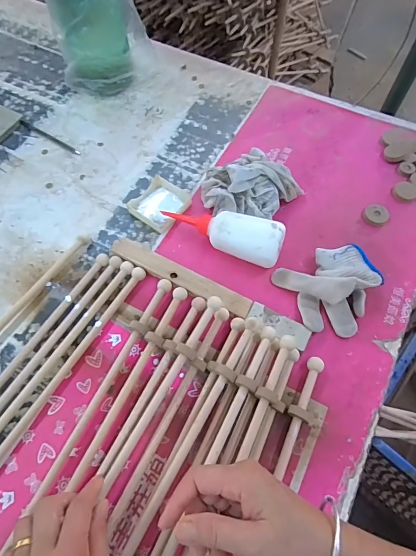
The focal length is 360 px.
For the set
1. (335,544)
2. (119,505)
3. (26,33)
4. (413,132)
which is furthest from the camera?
(26,33)

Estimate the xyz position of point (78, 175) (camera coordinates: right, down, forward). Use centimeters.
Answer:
(-21.4, -16.9, 59.3)

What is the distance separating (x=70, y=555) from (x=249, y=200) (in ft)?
1.46

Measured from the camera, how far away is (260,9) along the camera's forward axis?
3.513ft

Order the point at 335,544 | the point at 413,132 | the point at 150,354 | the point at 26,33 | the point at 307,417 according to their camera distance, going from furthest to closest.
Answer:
1. the point at 26,33
2. the point at 413,132
3. the point at 150,354
4. the point at 307,417
5. the point at 335,544

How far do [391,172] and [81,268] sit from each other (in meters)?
0.51

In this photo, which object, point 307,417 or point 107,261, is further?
point 107,261

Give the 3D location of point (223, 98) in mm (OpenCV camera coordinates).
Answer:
(30, -337, 678)

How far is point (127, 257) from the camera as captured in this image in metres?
0.50

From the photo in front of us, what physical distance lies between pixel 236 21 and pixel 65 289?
0.98 meters

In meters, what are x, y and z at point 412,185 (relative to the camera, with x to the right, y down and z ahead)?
(0.319, -0.144, 0.560)

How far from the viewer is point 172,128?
25.19 inches

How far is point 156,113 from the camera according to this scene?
0.66m

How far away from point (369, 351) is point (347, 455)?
0.13 meters

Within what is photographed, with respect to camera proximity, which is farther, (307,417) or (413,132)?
(413,132)

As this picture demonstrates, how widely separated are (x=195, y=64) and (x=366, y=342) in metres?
0.61

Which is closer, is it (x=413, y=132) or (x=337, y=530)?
(x=337, y=530)

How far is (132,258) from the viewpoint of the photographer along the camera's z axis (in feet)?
1.64

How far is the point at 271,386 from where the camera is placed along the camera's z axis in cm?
39.9

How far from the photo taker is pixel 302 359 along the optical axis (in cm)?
44.9

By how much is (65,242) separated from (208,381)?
29.6cm

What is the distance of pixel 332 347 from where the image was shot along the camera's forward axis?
1.483 ft

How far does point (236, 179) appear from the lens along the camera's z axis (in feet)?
1.67
